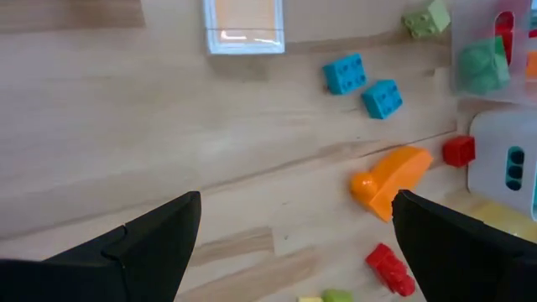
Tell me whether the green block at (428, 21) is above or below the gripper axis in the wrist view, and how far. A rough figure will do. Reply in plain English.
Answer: Roughly 9 cm up.
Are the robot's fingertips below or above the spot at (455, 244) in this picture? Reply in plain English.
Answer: The robot's fingertips appear above the spot at (455, 244) in the picture.
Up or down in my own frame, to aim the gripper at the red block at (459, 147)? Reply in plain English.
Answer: Shift down.
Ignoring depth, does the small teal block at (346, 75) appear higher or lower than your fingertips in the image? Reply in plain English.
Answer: In the image, the small teal block at (346, 75) appears higher than the fingertips.
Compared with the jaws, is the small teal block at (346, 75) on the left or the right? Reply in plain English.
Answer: It's right for the small teal block at (346, 75).
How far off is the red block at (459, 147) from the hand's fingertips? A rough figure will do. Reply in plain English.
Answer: Something like 33 cm.
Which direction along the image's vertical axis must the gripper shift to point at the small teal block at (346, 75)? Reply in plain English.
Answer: It's up.
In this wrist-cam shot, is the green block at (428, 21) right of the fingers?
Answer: yes
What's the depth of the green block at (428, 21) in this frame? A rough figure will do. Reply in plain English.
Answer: Depth: 28 cm.
